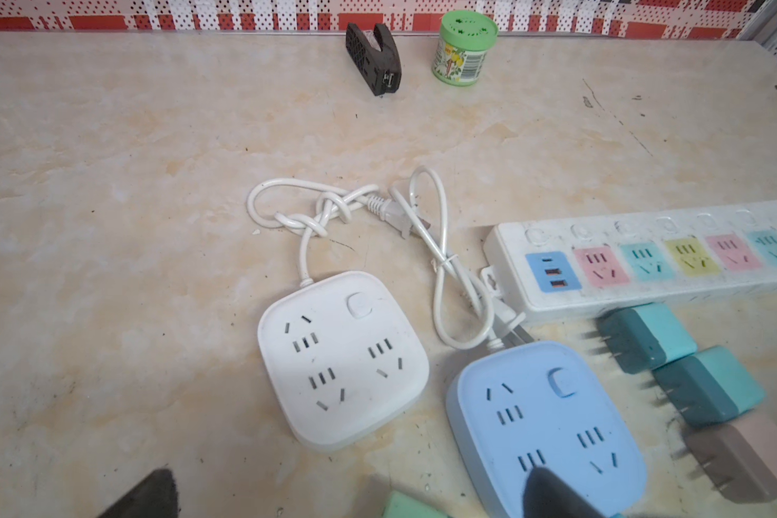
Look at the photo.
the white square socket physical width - 97 mm.
